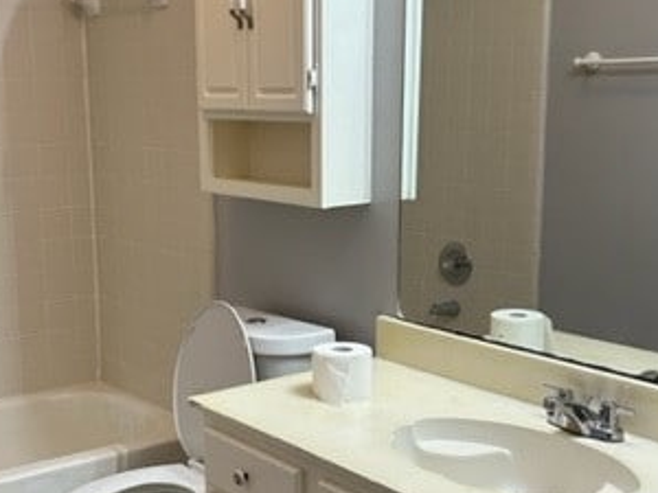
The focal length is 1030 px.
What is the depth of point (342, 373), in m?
2.107
